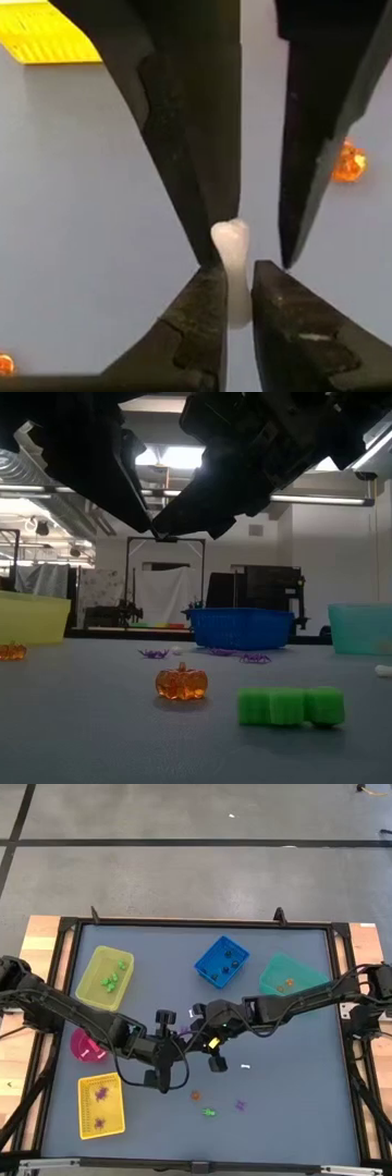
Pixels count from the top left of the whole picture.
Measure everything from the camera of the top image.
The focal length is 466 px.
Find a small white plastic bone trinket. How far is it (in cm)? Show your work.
Location: (233, 248)
Edges: (229, 221), (236, 328)
Size in the image = sqrt((236 - 229)^2 + (328 - 221)^2) = 107 px
Actual size: about 2.5 cm
Distance = focal length * actual size / size in the image = 466 * 2.5 / 107 = 10.9 cm
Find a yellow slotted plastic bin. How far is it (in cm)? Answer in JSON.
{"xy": [33, 23], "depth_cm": 27.6}
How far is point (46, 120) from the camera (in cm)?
29.1
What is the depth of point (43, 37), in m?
0.287
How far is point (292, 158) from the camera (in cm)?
9.2
